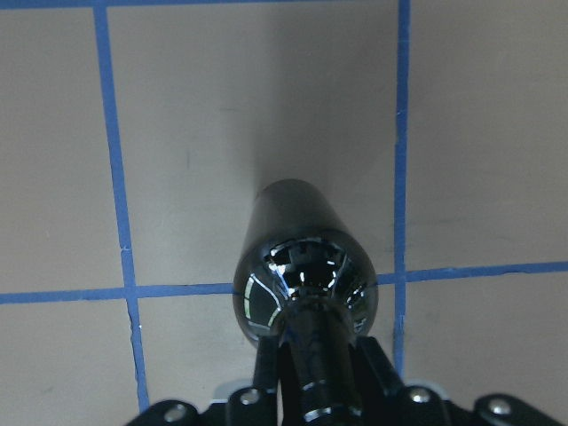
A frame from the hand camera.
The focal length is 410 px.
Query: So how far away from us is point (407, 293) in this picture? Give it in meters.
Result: Somewhere near 0.379 metres.
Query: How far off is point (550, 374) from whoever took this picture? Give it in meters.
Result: It's about 0.406 metres away.
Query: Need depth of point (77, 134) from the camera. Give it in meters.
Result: Roughly 0.333 metres.
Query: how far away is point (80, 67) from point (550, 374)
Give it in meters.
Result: About 0.514 metres, straight-line.
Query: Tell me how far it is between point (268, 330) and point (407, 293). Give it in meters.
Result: My estimate is 0.219 metres.
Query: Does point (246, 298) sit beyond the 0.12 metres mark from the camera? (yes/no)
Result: Yes.
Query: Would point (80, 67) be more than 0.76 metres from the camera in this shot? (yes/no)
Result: No.
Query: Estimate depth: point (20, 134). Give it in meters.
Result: Roughly 0.330 metres from the viewpoint.
